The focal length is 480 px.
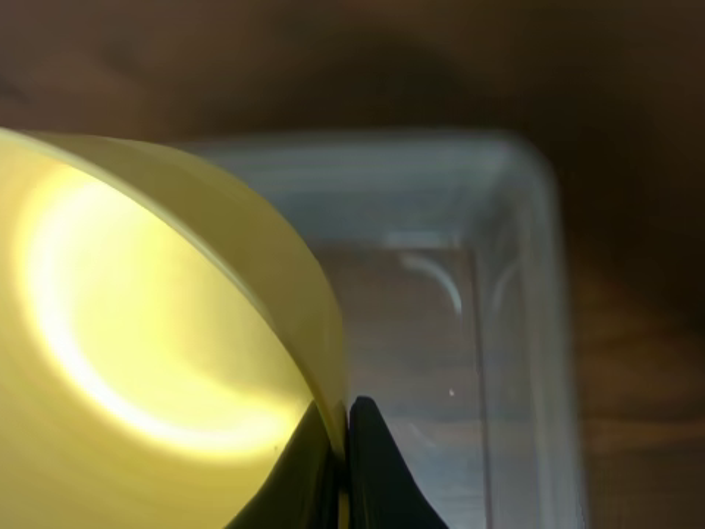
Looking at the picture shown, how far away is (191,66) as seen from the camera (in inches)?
10.64

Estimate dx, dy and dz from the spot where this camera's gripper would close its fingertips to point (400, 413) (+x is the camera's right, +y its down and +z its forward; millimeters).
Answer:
(26, 37, 134)

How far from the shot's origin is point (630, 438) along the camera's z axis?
21.4 cm

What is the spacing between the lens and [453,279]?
0.769 feet

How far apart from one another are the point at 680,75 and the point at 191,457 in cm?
27.0

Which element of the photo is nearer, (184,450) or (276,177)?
(184,450)

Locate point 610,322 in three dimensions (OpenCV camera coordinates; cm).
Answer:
(11.8, 2.7, 22.2)

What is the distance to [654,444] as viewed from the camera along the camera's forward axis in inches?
8.38

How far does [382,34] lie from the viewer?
25.6 cm

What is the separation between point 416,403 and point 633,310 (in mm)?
109

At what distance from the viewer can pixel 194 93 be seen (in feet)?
0.878

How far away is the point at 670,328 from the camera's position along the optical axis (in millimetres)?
218

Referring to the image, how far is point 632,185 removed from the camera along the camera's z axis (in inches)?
9.00

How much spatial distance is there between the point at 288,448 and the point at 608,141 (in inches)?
8.87

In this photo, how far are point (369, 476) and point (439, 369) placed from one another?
0.554 ft

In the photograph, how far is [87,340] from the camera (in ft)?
0.445

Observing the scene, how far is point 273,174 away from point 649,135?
0.612ft

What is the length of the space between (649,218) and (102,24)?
1.058 ft

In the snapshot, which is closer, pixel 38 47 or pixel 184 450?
pixel 184 450

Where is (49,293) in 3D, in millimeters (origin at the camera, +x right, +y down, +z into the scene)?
(-85, 8, 131)

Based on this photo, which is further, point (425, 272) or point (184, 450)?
point (425, 272)

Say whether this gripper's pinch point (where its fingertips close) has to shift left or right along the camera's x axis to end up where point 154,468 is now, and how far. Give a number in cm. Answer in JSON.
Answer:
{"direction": "left", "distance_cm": 5.5}

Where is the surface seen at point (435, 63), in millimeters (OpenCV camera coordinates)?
(43, -105, 250)

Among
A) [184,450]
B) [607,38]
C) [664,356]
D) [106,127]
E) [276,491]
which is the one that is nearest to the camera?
[276,491]

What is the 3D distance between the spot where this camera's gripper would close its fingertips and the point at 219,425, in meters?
0.057

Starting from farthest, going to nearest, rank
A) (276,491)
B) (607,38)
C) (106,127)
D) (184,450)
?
(106,127), (607,38), (184,450), (276,491)

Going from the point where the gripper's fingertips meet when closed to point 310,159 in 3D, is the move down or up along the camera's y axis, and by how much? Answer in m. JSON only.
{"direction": "up", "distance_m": 0.090}
